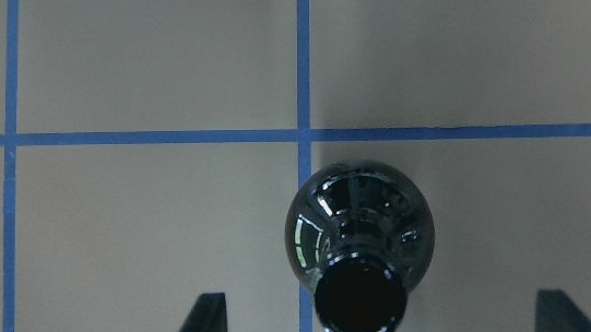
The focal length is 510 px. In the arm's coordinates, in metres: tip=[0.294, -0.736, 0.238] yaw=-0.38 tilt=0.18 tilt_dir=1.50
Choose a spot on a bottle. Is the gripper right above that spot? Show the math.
Bottle: at (355, 251)
Where the gripper would land: (377, 303)
Gap right in the picture: about -0.006 m
Gap up in the picture: about 0.019 m
Picture right, in the arm's axes = (cos(yaw), sin(yaw)) = (cos(-0.38), sin(-0.38)) = (0.929, -0.371)
Picture up, in the arm's axes = (-sin(yaw), cos(yaw)) = (0.371, 0.929)
Move = gap right * picture right + gap up * picture up = -0.006 * (0.929, -0.371) + 0.019 * (0.371, 0.929) = (0.001, 0.020) m
New position = tip + move = (0.294, -0.736) + (0.001, 0.020) = (0.295, -0.716) m
Distance to move = sqrt(0.001^2 + 0.020^2) = 0.02002 m
Lined up (within 0.02 m)? 0.02002 >= 0.02, so no
